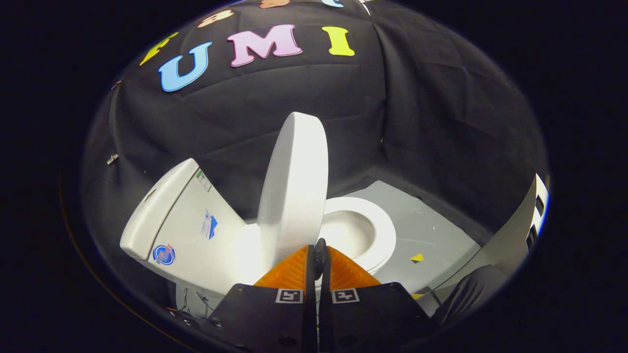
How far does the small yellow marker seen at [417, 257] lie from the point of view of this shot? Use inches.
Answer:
24.8 inches
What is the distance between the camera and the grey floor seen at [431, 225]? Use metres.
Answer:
0.794 metres
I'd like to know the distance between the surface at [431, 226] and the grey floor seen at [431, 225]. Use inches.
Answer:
0.4 inches
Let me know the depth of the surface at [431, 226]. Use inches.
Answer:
31.0 inches
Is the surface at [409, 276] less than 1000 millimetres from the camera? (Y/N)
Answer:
Y
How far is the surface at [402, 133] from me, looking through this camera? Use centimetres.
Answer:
97.2 centimetres
